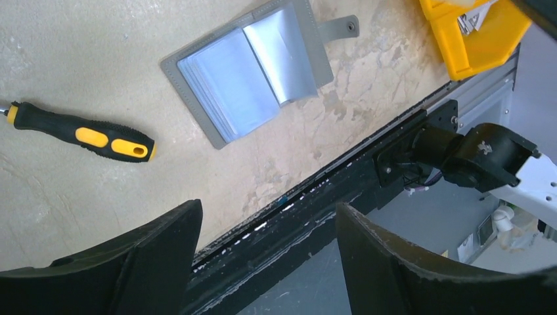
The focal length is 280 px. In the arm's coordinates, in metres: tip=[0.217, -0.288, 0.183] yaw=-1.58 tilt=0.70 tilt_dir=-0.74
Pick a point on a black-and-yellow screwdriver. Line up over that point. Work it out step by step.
Black-and-yellow screwdriver: at (113, 140)
Going straight down, the gripper lands at: (191, 132)
Error right in the image ≈ -0.069 m
Error up in the image ≈ 0.008 m (as if seen from straight overhead; perspective puts the point's pixel below the landing spot)
Image right, in the arm's axes = (cos(yaw), sin(yaw)) = (cos(-1.58), sin(-1.58)) = (-0.009, -1.000)
Image up, in the arm's axes = (-sin(yaw), cos(yaw)) = (1.000, -0.009)
Move = error right · image right + error up · image up = -0.069 · (-0.009, -1.000) + 0.008 · (1.000, -0.009) = (0.009, 0.069) m
Goal = tip + move = (0.217, -0.288) + (0.009, 0.069) = (0.226, -0.219) m
Distance to move = √(0.009² + 0.069²) = 0.070 m
Already lined up (within 0.02 m)? 0.070 ≥ 0.02, so no
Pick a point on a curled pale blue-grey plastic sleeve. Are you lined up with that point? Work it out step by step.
Curled pale blue-grey plastic sleeve: at (273, 34)
Going straight down, the gripper lands at: (191, 132)
Error right in the image ≈ 0.084 m
Error up in the image ≈ 0.096 m
Image right, in the arm's axes = (cos(yaw), sin(yaw)) = (cos(-1.58), sin(-1.58)) = (-0.009, -1.000)
Image up, in the arm's axes = (-sin(yaw), cos(yaw)) = (1.000, -0.009)
Move = error right · image right + error up · image up = 0.084 · (-0.009, -1.000) + 0.096 · (1.000, -0.009) = (0.095, -0.085) m
Goal = tip + move = (0.217, -0.288) + (0.095, -0.085) = (0.312, -0.373) m
Distance to move = √(0.095² + (-0.085)²) = 0.127 m
Lined up (within 0.02 m)? 0.127 ≥ 0.02, so no
